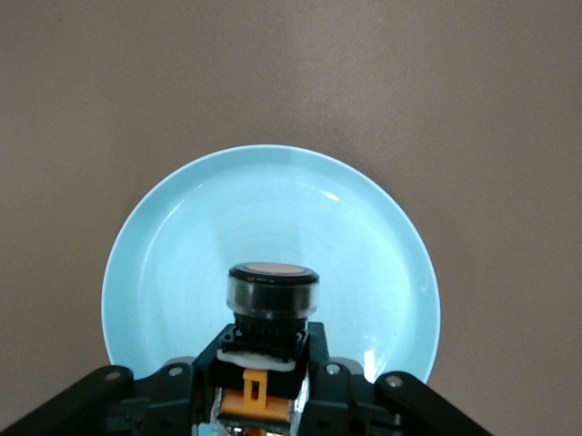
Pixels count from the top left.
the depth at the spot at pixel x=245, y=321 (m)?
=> The depth is 0.126 metres.
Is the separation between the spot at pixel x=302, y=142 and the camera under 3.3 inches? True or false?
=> False.
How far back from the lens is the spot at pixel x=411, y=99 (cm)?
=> About 19.9 centimetres from the camera.
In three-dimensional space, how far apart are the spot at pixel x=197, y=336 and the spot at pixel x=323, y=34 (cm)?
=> About 19.1 centimetres.
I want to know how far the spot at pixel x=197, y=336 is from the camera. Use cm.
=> Depth: 21.1 centimetres.
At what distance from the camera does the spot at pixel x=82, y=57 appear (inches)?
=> Estimated at 8.2 inches.
